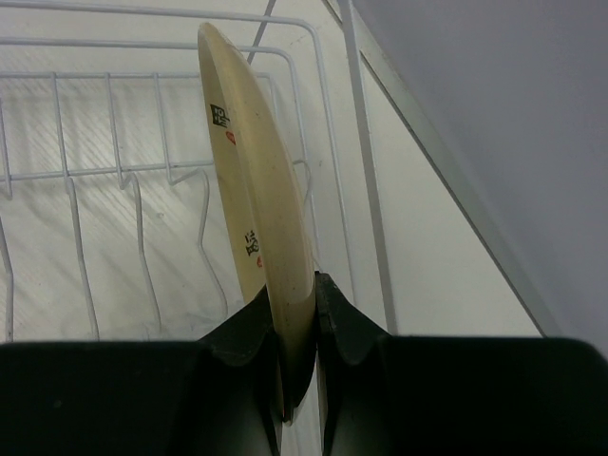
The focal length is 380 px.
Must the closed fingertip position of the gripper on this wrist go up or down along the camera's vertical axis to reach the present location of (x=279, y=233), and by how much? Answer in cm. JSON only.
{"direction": "up", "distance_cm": 1.9}

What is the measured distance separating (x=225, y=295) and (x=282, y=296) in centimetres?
19.3

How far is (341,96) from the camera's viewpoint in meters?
0.316

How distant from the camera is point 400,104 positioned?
1.125ft

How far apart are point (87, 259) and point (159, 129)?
0.101 m

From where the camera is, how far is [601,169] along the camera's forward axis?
271 mm

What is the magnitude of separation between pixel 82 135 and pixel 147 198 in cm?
5.8

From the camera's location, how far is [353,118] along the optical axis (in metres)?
0.319

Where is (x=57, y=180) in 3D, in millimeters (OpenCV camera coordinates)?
(-159, -30, 242)

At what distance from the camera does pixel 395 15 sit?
320mm

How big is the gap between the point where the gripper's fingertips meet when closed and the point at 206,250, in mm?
143

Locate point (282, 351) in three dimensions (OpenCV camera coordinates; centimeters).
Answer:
(-0.5, 3.1, 9.4)

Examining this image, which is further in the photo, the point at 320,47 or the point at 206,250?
the point at 320,47

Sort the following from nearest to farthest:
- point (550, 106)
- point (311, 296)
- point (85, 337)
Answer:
point (311, 296) → point (85, 337) → point (550, 106)

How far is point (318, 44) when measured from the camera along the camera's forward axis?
30.6 cm

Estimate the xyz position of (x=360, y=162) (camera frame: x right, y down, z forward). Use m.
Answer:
(0.051, -0.054, 0.320)

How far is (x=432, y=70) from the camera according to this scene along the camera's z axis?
0.328 meters

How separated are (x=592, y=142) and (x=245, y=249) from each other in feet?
0.839

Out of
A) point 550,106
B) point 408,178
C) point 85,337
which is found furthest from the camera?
point 408,178

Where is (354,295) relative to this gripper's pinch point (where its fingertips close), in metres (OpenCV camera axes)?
(0.043, 0.035, 0.152)

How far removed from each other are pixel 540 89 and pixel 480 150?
83 mm

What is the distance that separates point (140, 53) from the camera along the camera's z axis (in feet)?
0.860

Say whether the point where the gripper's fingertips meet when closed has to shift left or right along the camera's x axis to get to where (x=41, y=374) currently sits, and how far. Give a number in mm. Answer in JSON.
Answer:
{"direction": "left", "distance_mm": 22}

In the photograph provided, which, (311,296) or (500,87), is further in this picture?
(500,87)

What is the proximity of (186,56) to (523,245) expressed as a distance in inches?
14.11

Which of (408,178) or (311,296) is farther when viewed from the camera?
(408,178)

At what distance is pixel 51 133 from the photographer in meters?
0.242
